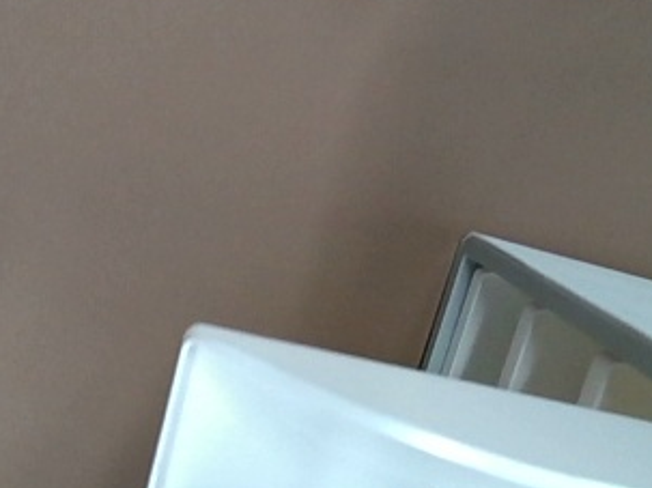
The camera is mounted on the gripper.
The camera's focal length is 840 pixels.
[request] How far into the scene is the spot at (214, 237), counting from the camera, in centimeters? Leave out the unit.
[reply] 44.2
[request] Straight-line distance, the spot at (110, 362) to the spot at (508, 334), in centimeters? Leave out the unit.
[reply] 20.8
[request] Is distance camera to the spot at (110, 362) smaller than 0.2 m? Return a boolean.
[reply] False
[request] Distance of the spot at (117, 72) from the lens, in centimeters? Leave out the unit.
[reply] 41.3
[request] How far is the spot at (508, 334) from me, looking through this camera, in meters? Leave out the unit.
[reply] 0.417
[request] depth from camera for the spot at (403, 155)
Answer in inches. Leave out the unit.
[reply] 17.6
